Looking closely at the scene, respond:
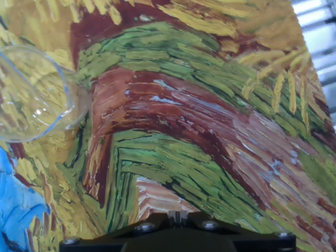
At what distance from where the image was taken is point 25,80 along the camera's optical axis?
442 mm

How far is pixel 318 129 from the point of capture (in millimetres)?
448

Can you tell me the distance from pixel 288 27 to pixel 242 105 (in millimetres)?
121

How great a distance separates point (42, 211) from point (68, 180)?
0.053 meters

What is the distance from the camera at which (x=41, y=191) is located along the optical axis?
1.475 feet

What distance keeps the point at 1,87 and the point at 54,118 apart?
7.6 centimetres

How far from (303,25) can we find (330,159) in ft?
0.610

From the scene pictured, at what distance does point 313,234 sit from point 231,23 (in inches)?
12.14

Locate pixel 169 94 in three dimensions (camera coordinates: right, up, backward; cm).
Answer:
(0.2, 4.2, -44.4)

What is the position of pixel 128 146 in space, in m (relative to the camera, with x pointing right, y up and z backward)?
(-0.053, -0.027, -0.447)

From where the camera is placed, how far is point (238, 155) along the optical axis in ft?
1.471

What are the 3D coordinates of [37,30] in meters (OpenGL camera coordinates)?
(-0.168, 0.123, -0.439)

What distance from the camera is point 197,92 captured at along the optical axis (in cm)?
44.4

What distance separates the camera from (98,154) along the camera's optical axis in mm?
446

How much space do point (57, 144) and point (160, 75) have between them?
0.163 meters

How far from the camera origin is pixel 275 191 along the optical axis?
1.480 feet

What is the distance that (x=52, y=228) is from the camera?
0.451 meters

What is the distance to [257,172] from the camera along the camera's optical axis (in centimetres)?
45.0
